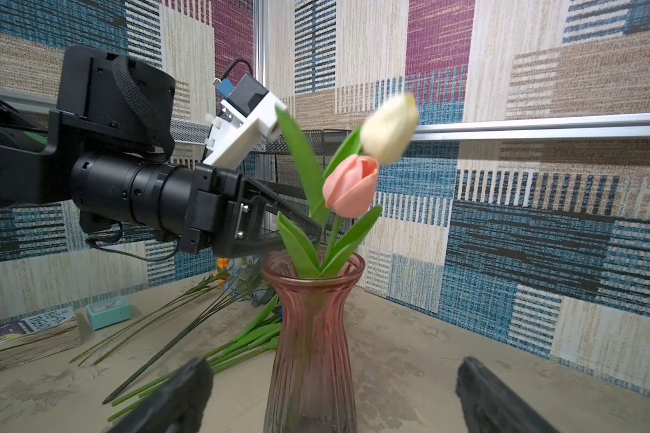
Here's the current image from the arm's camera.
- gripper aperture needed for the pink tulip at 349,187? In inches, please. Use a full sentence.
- The width across the pink tulip at 349,187 works out to 1.3 in.
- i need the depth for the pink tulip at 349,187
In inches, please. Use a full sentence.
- From the viewpoint of this photo, the pink tulip at 349,187 is 6.9 in away.
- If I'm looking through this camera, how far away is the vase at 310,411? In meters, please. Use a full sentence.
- The distance between the lens and the vase at 310,411 is 0.250 m.
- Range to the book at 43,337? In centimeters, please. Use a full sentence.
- Along the camera's viewing axis, the book at 43,337 is 42.7 cm out.
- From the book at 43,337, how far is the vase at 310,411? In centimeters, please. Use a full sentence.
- The book at 43,337 and the vase at 310,411 sit about 48.5 cm from each other.
